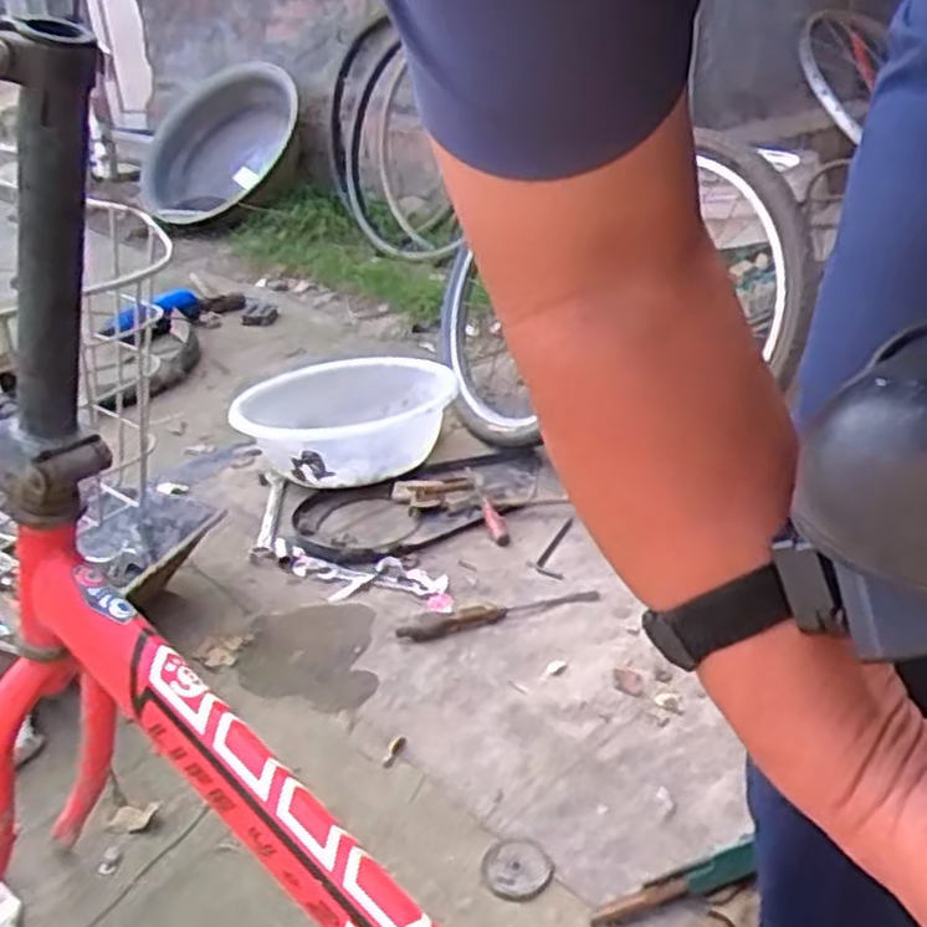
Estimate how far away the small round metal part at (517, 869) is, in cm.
80.5
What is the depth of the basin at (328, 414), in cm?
148.4
